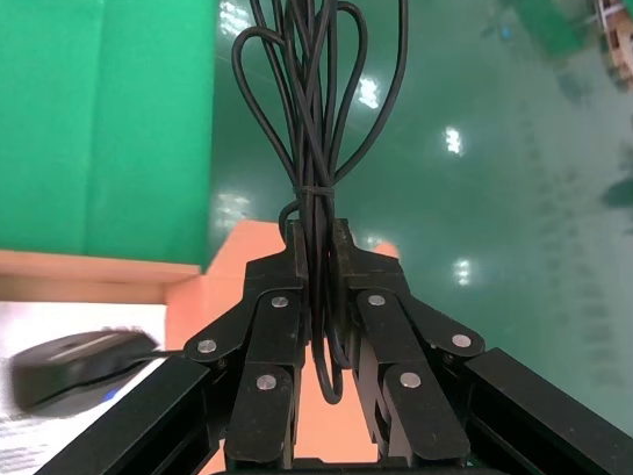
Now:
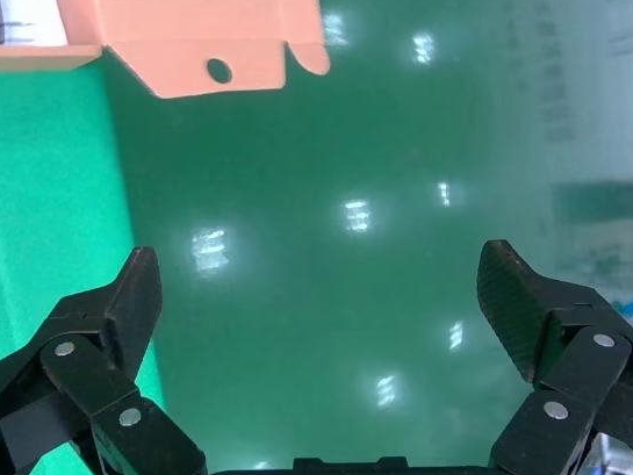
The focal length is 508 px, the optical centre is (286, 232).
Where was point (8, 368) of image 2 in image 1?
on the gripper
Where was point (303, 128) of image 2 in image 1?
out of view
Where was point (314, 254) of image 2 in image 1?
out of view
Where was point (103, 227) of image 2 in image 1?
out of view
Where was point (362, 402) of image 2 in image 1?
out of view
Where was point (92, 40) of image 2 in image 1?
out of view
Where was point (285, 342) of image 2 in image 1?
out of view
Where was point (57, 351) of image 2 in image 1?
on the gripper
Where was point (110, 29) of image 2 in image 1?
out of view
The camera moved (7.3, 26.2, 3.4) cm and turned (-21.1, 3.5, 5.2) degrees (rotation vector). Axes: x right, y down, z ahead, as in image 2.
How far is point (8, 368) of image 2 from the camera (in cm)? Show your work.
In image 1: it moves with the camera, so can't triangulate
Depth ≈ 9.6 cm
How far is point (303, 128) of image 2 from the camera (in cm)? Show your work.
In image 1: out of view, so can't triangulate
Depth ≈ 58.1 cm
